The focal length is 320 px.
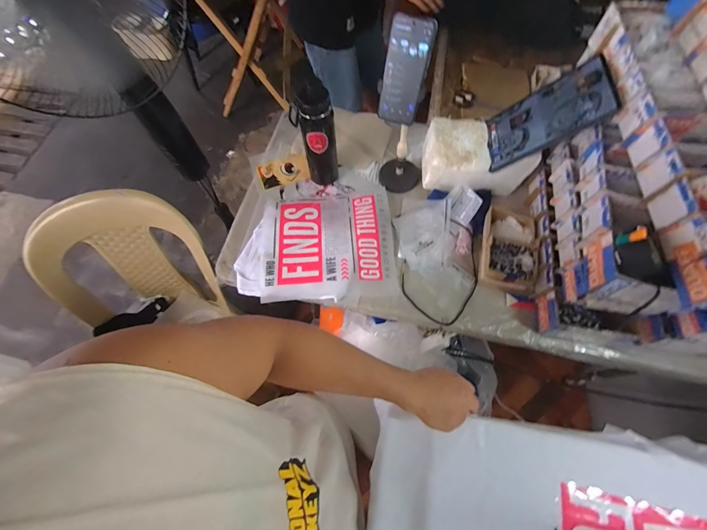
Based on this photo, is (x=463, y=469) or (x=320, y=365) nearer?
(x=320, y=365)

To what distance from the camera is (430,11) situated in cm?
103.5

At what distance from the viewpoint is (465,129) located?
2.581ft

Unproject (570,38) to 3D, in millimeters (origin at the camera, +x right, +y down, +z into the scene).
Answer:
(785, -818, 1142)

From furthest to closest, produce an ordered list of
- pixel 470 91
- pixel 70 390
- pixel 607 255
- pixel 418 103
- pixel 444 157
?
1. pixel 470 91
2. pixel 444 157
3. pixel 418 103
4. pixel 607 255
5. pixel 70 390

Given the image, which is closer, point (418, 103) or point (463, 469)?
point (463, 469)

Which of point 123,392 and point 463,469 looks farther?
point 463,469

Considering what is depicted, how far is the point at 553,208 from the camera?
0.73m

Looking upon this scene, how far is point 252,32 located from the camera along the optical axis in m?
1.64

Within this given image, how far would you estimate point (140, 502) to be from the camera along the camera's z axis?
5.90 inches

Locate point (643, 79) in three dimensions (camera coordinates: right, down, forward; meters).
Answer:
(0.513, -0.329, 0.560)

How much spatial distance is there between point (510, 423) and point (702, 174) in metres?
0.47

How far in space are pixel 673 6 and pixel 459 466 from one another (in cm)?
94.7

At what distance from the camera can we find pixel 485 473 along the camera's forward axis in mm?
465

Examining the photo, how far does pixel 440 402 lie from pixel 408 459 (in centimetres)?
12.6

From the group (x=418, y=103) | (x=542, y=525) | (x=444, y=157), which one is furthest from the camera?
(x=444, y=157)

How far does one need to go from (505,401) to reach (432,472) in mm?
1077

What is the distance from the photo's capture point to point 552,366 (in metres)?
1.35

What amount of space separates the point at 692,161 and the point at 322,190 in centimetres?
74.1

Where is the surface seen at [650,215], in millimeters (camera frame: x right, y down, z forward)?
(493, -82, 524)

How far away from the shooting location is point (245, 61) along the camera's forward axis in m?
1.81

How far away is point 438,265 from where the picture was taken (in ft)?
2.50

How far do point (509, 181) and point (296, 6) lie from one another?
44.23 inches
